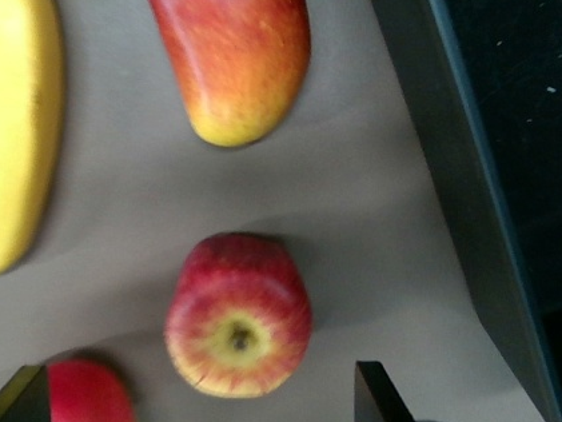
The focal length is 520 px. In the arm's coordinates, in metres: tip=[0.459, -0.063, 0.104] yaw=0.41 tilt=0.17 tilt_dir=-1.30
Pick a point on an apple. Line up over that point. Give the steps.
Apple: at (239, 313)
Going straight down, the gripper lands at: (216, 292)
Offset right in the picture ≈ 0.009 m
Offset up in the picture ≈ -0.008 m
Picture right, in the arm's axes = (cos(yaw), sin(yaw)) = (cos(0.41), sin(0.41)) = (0.917, 0.399)
Picture up, in the arm's axes = (-sin(yaw), cos(yaw)) = (-0.399, 0.917)
Move = offset right × picture right + offset up × picture up = 0.009 × (0.917, 0.399) + (-0.008) × (-0.399, 0.917) = (0.011, -0.004) m
Goal = tip + move = (0.459, -0.063) + (0.011, -0.004) = (0.470, -0.067) m
Distance to move = √(0.011² + (-0.004)²) = 0.012 m
Lined up before the move (within 0.02 m)? 0.012 < 0.02, so yes
